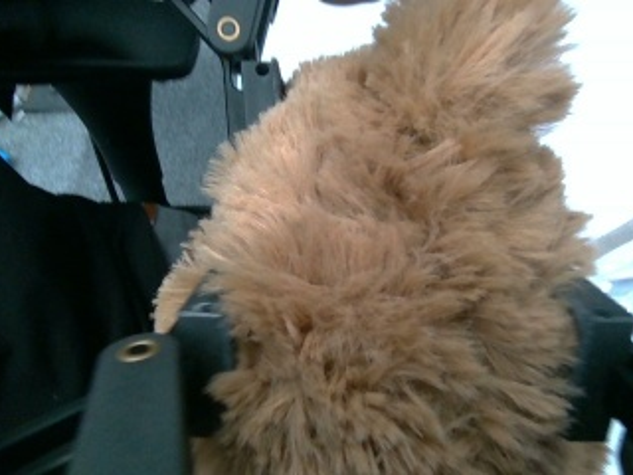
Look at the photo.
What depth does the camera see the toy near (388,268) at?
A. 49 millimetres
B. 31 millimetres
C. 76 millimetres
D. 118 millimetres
C. 76 millimetres

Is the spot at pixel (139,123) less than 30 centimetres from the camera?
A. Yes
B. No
B. No

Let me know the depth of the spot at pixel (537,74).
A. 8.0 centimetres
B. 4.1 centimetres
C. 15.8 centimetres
A. 8.0 centimetres

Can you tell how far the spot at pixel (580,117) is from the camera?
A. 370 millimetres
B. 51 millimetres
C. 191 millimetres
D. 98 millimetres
A. 370 millimetres

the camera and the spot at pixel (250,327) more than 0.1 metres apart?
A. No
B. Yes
A. No

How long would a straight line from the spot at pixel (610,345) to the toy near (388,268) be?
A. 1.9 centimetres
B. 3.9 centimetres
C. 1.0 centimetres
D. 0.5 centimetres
B. 3.9 centimetres

